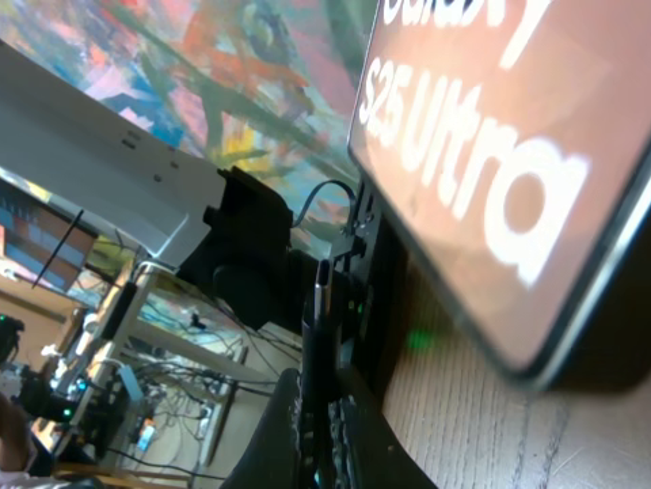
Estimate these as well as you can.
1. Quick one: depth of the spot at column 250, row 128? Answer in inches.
About 43.2in
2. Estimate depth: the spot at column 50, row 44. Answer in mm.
About 1019mm
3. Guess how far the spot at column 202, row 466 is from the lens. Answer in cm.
About 229.7cm
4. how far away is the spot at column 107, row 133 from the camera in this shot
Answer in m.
About 0.255m
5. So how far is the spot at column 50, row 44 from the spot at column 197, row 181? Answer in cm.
About 103.2cm
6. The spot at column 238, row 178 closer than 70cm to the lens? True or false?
True
